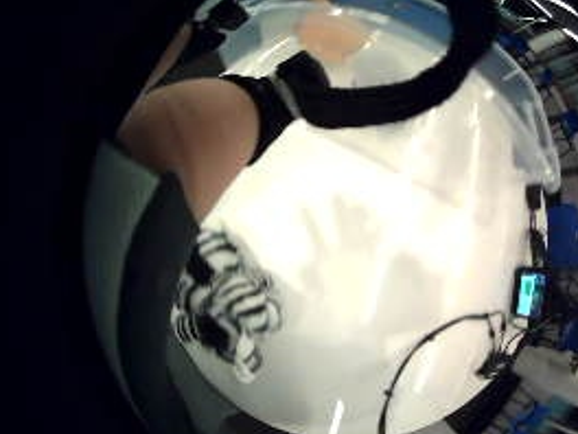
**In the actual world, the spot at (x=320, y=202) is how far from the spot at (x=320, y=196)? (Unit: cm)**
My estimate is 0.9 cm.

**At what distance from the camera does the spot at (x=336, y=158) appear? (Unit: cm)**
The depth is 24.8 cm.

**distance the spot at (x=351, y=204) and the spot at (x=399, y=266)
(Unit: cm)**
They're about 11.1 cm apart.

